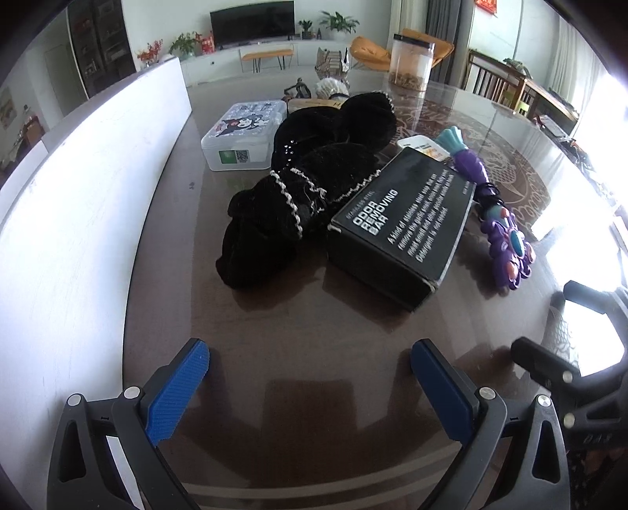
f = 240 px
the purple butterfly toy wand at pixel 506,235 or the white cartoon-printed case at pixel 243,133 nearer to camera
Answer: the purple butterfly toy wand
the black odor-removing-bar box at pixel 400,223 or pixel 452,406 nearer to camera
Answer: pixel 452,406
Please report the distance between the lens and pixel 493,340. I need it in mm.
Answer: 115 mm
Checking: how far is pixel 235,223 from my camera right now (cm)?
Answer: 11.5 cm
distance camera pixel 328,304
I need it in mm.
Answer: 131 mm
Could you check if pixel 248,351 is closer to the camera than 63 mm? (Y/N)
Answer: N
